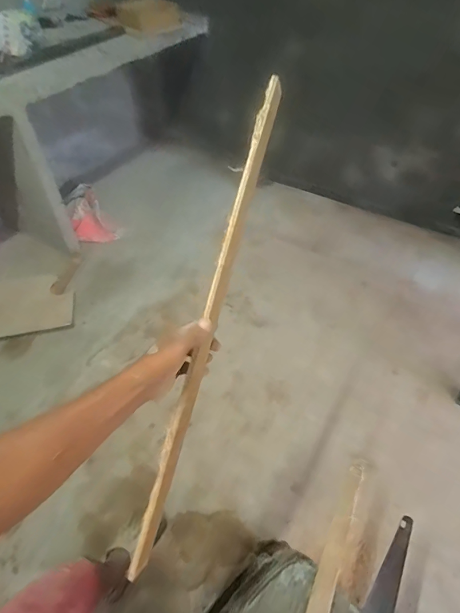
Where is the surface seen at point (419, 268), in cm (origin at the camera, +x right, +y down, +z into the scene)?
(121.9, -24.5, 230.0)

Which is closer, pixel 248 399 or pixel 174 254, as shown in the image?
pixel 248 399

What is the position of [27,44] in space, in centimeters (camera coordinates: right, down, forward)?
(-96.7, -125.1, 170.6)

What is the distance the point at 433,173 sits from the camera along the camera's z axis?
238.4 centimetres

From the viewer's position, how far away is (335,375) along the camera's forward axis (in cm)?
176.5

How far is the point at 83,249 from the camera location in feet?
7.288

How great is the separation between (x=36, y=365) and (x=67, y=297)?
1.279ft

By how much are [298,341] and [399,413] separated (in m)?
0.564

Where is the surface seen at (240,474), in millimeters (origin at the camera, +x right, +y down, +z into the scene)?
(42, 660, 1402)

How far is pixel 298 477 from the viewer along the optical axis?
4.544ft

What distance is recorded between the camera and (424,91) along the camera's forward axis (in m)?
2.251

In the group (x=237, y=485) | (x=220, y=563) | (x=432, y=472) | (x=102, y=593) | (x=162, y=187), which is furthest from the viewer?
(x=162, y=187)

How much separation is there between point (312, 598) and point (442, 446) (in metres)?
1.129

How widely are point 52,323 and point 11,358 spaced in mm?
240

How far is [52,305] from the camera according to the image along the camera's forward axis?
73.39 inches

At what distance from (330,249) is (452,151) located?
95.3 cm

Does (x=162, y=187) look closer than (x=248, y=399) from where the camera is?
No

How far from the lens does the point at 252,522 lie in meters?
1.309

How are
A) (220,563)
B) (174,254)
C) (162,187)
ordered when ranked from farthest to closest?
(162,187), (174,254), (220,563)

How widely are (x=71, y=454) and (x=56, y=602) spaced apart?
1.472ft

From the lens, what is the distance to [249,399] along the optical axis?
1.531 meters

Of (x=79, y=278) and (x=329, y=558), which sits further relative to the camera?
(x=79, y=278)

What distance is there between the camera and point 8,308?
1866 millimetres
